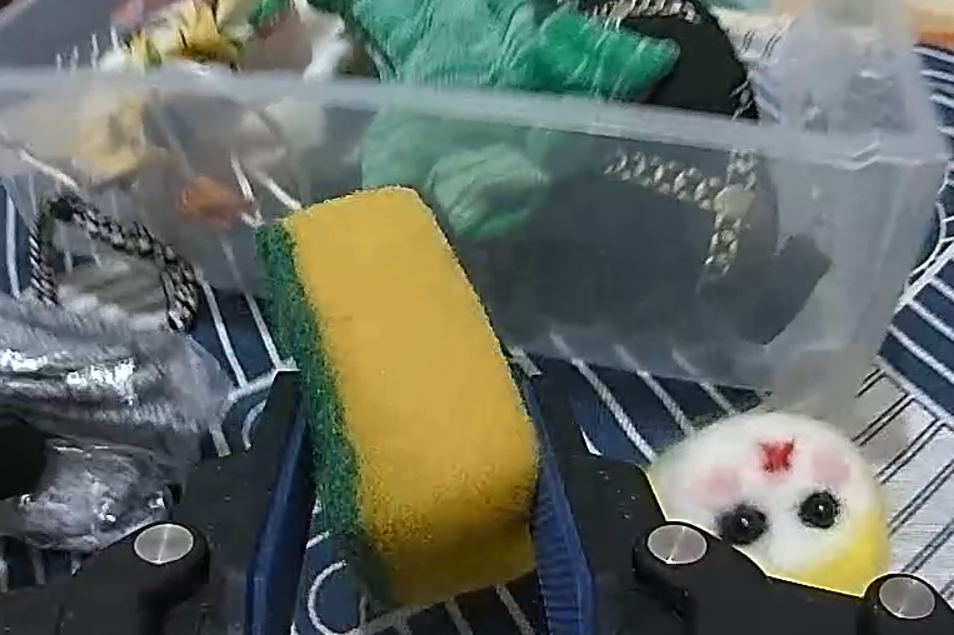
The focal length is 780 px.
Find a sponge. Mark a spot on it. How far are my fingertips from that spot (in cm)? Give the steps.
Where the fingertips would meet: pixel (417, 428), depth ≈ 12.9 cm
Sponge: pixel (421, 430), depth ≈ 9.2 cm
Forward = object depth − fingertip depth = 9.2 − 12.9 = -3.7 cm
Right of the fingertips ≈ 0.0 cm
Down from the fingertips ≈ -1.0 cm
Distance = √(forward² + right² + down²) = √((-3.7)² + 0.0² + (-1.0)²) = 3.8 cm
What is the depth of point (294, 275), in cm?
11.2
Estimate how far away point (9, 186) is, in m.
0.218
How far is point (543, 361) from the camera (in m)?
0.174
